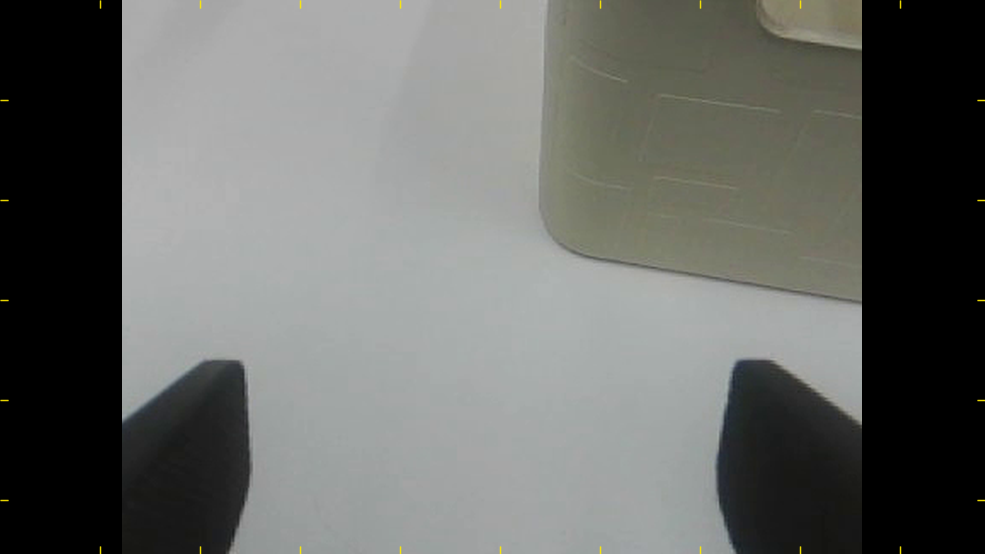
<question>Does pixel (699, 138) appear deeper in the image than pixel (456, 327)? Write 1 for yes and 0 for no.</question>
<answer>0</answer>
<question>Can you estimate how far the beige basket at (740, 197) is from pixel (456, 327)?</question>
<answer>Roughly 12.0 cm</answer>
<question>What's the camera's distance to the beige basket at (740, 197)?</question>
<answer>Roughly 36.0 cm</answer>
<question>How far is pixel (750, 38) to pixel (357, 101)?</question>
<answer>Roughly 22.7 cm</answer>
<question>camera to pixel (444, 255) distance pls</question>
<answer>Roughly 42.4 cm</answer>
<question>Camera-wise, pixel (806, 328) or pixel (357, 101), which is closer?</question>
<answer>Pixel (806, 328)</answer>
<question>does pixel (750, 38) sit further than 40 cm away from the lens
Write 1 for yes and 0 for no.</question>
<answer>0</answer>
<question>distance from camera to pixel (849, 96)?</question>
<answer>Roughly 30.6 cm</answer>
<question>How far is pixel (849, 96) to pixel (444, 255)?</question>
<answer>Roughly 17.8 cm</answer>
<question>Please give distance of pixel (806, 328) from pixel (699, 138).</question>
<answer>Roughly 10.9 cm</answer>
